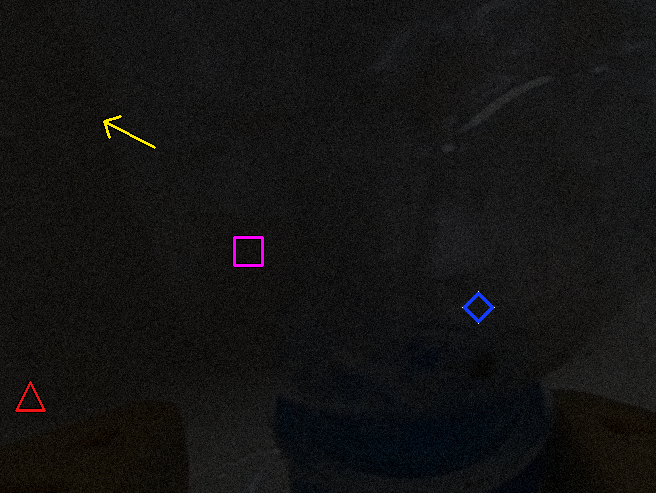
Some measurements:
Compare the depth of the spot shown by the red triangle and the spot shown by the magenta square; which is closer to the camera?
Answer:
spot shown by the magenta square
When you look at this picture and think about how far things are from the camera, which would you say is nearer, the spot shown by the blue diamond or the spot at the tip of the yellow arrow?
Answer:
spot shown by the blue diamond
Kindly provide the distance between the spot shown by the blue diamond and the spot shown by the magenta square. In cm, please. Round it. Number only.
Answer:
2
